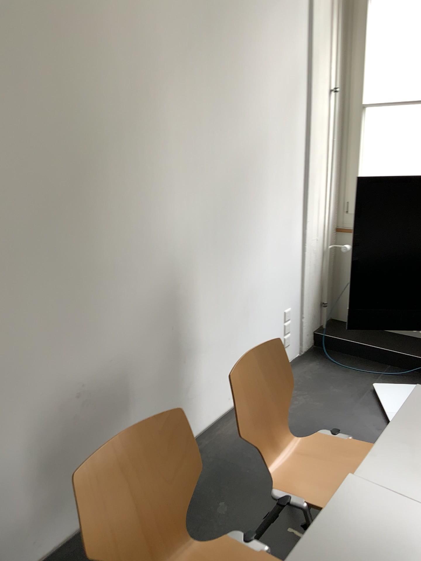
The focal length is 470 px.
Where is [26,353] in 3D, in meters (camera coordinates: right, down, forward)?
(-0.67, 0.29, 1.69)

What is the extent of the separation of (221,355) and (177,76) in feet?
5.01

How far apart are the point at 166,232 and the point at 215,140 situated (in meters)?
0.56

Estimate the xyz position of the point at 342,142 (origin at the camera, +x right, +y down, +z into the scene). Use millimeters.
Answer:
(1008, -1004, 3549)

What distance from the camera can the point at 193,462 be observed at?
1495 mm

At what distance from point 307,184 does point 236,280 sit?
984 mm

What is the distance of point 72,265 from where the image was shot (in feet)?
5.91

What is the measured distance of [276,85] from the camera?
108 inches

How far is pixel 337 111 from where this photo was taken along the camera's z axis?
3451 mm

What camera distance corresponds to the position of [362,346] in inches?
139

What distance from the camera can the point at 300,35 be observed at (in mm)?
2887

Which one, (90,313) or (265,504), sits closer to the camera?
(90,313)

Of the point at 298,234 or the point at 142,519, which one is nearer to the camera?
the point at 142,519

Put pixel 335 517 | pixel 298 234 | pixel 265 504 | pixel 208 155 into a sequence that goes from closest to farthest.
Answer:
1. pixel 335 517
2. pixel 265 504
3. pixel 208 155
4. pixel 298 234

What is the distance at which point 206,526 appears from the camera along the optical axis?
1999 millimetres

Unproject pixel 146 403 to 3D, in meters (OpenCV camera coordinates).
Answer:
(-0.31, 0.63, 2.28)

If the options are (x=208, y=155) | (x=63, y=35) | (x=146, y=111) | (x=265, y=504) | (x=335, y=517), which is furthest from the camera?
(x=208, y=155)

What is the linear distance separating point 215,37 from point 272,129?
69cm

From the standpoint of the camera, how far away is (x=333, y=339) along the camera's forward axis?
3691 millimetres

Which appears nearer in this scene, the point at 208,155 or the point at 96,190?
the point at 96,190

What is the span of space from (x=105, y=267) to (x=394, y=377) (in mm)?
2178

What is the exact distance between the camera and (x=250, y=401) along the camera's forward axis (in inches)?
67.0

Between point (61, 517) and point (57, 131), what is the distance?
1555mm
